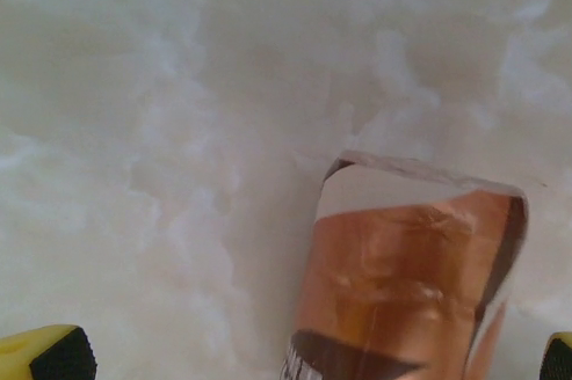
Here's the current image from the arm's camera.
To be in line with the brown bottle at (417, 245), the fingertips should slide 2.3 centimetres right.
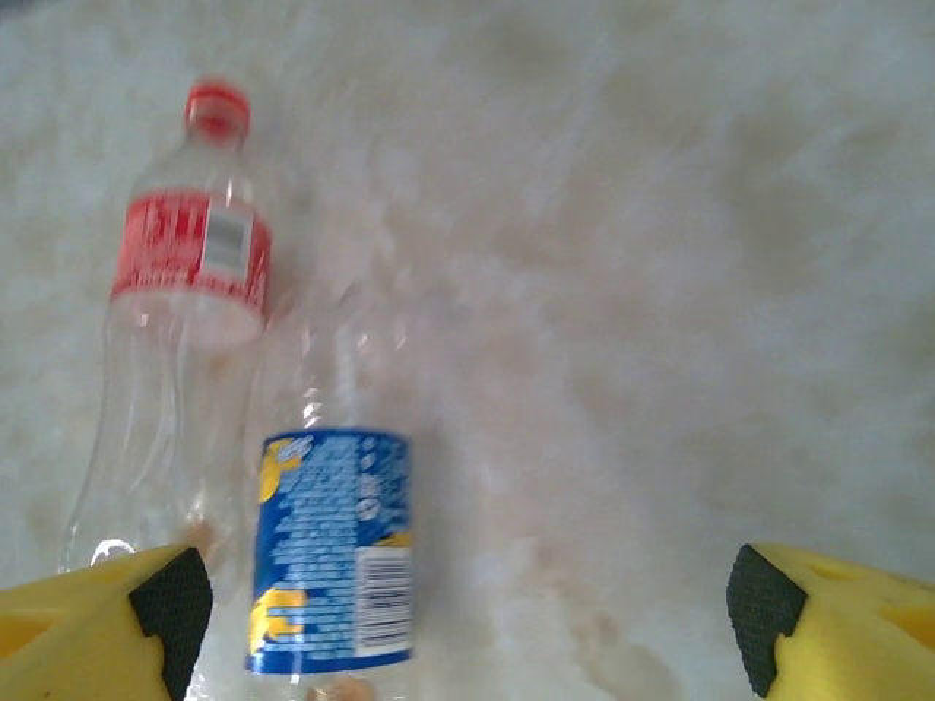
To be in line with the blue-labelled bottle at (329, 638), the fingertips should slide 4.3 centimetres left.
